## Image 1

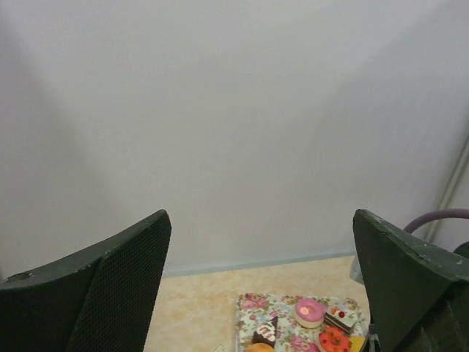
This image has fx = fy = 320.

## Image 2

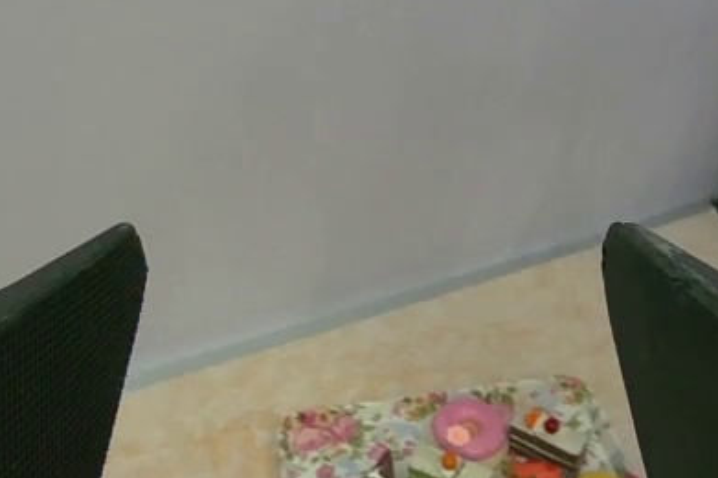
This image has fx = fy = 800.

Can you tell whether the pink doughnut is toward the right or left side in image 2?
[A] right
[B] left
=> [A]
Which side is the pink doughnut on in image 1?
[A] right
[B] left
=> [A]
